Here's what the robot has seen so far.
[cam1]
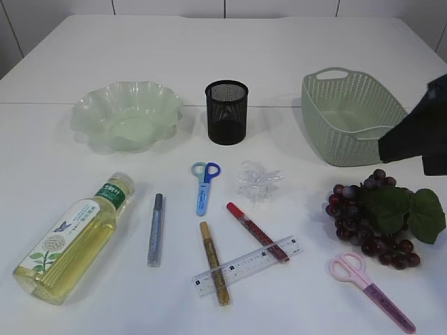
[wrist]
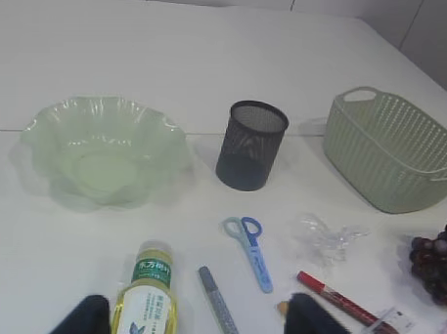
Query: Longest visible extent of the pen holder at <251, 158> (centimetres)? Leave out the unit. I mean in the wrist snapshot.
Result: 13.0
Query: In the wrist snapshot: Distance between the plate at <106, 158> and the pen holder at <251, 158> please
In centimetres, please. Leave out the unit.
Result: 20.6
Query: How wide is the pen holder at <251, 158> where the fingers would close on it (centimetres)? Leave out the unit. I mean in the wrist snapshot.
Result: 7.6
